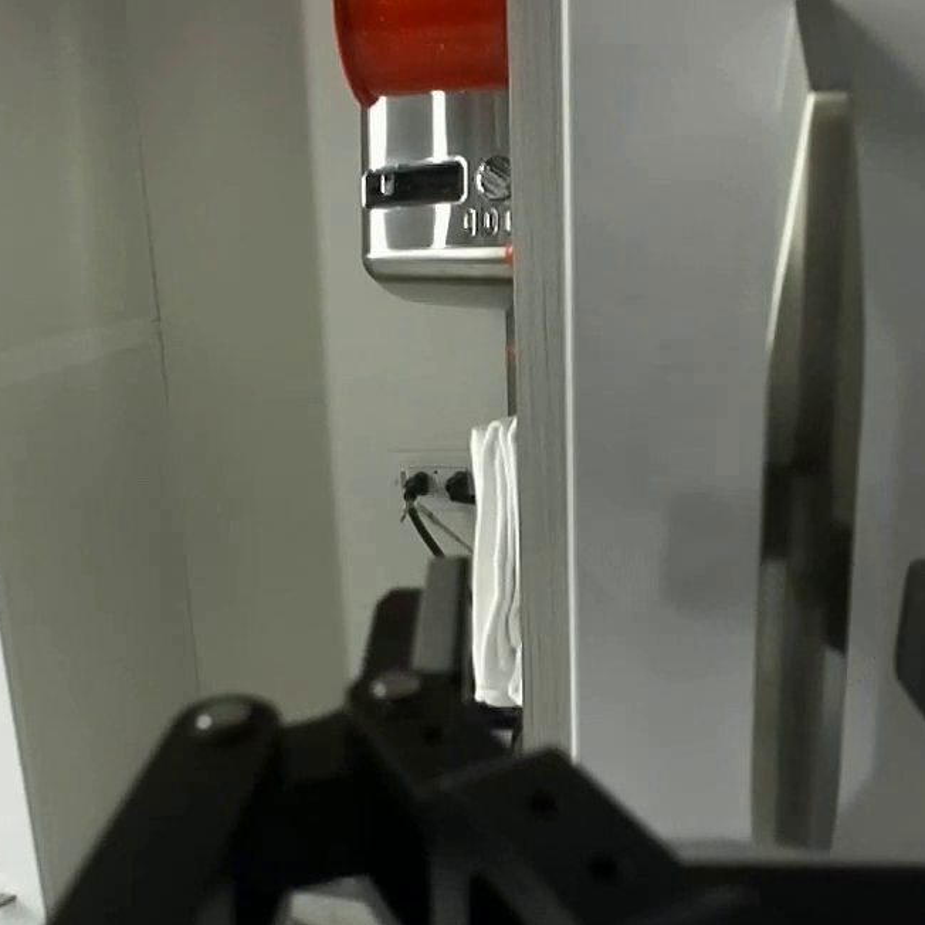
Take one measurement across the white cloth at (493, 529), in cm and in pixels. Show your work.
True span ≈ 14.4 cm
Endpoints: (492, 422), (497, 706)
Apparent span = √((497 − 492)² + (706 − 422)²) = 284 px
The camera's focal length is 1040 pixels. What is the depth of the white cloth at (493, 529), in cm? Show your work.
Distance from the camera = focal length × true span ÷ apparent span = 1040 × 14.4 ÷ 284 = 52.7 cm
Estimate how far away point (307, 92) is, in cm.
106.4
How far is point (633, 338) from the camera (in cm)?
18.4
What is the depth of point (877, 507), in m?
0.18
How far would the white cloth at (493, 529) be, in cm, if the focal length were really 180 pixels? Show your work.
Distance from the camera = focal length × true span ÷ apparent span = 180 × 14.4 ÷ 284 = 9.1 cm
